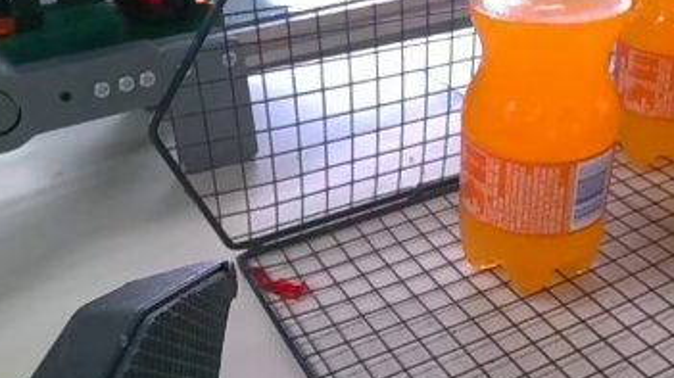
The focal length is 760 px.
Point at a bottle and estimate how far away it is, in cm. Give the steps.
Location: (538, 129)
Edge pixels: (476, 74), (611, 81)
Span in pixels = sqrt((611 - 476)**2 + (81 - 74)**2) = 135 px
Physical span ~ 5.1 cm
Depth = focal length * physical span / span in pixels = 760 * 5.1 / 135 = 28.7 cm
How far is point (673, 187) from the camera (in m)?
0.387
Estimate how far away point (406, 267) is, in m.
0.343
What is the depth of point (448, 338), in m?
0.303
